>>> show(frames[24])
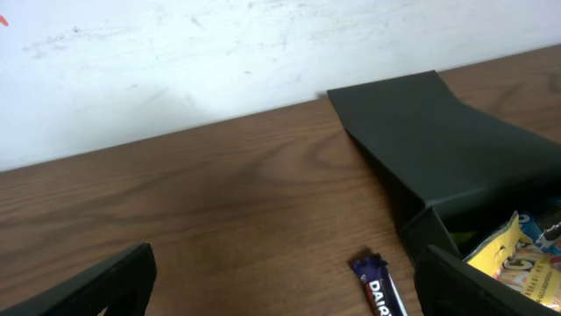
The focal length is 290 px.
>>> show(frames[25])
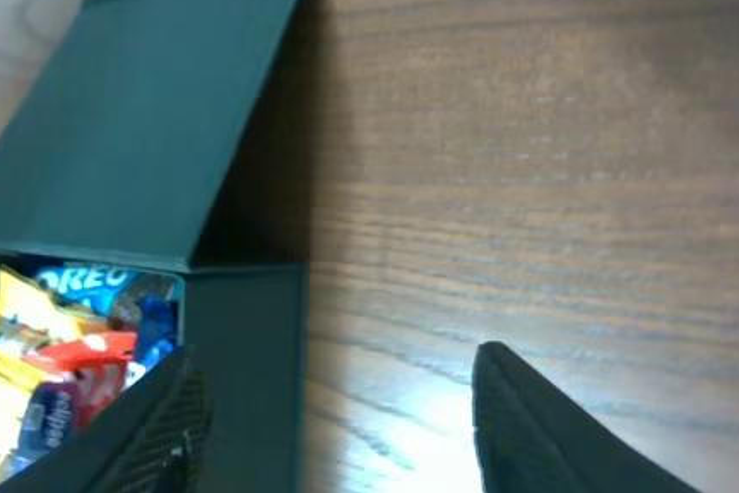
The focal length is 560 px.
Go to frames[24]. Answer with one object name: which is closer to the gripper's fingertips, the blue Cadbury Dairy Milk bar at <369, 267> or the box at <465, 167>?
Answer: the blue Cadbury Dairy Milk bar
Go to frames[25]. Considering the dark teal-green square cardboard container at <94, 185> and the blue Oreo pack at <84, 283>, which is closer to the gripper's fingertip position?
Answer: the dark teal-green square cardboard container
